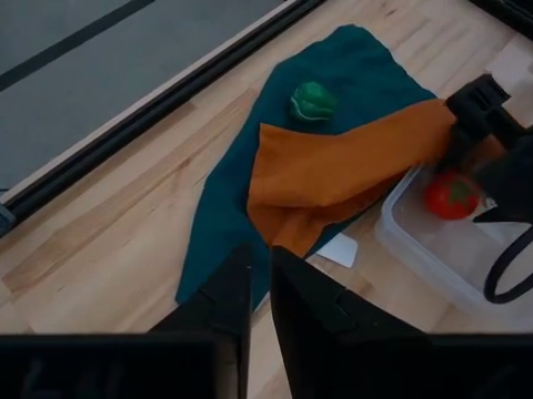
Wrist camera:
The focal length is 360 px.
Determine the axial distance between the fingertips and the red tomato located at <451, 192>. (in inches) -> 10.9
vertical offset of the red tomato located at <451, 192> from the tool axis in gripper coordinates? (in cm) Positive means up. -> -6.7
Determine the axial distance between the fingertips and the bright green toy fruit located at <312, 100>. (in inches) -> 14.0
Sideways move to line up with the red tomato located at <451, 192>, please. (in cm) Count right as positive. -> 23.4
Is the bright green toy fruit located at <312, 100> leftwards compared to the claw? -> No
